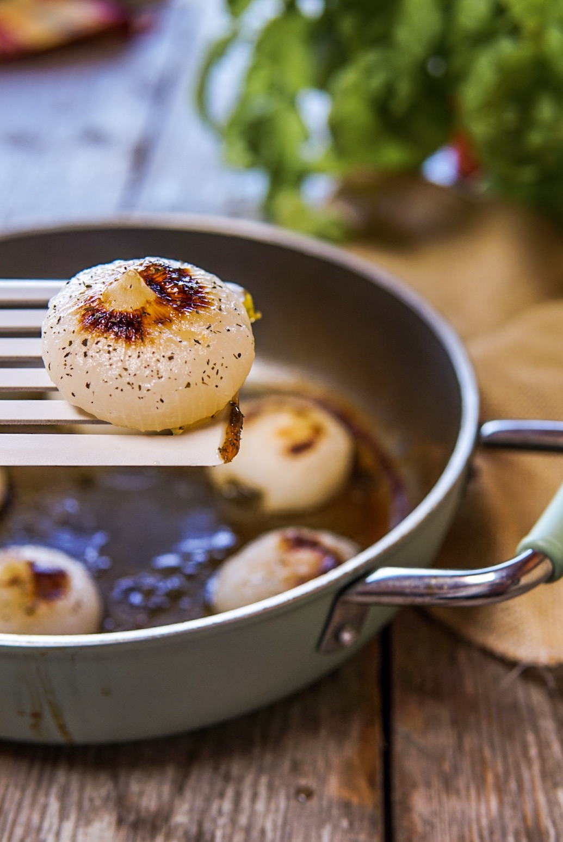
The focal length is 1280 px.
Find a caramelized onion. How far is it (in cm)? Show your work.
Location: (148, 344)
Opposite edges: (44, 339), (252, 348)
Span in pixels = √((252 - 44)² + (348 - 339)²) = 208 px
Physical span ≈ 5.4 cm
Depth = focal length × physical span / span in pixels = 1280 × 5.4 / 208 = 33.2 cm
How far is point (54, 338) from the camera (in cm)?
33.6
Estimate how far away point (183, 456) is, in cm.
31.9
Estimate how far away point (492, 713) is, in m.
0.426
